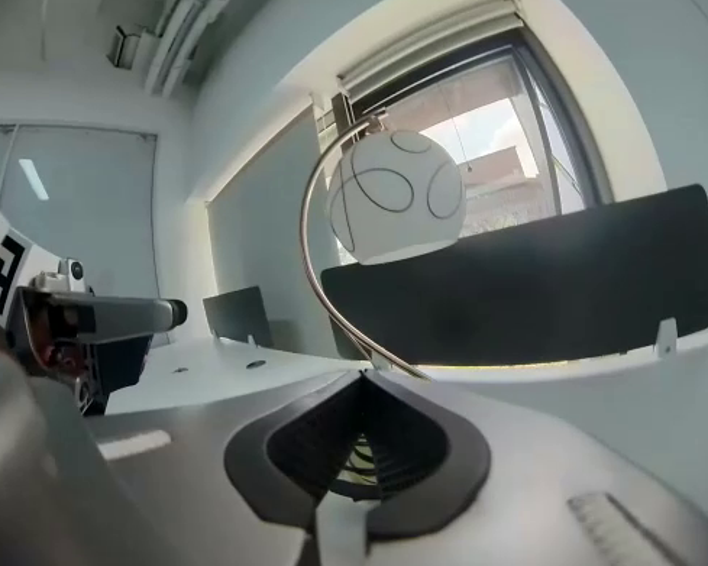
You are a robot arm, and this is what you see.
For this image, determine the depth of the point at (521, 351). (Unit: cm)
29.7 centimetres

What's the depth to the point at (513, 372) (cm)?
31.9 centimetres

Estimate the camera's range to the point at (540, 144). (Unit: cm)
51.2 centimetres

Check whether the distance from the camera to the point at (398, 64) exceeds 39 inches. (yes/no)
no

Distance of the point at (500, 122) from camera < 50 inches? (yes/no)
yes

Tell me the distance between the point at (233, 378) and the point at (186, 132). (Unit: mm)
1977 millimetres

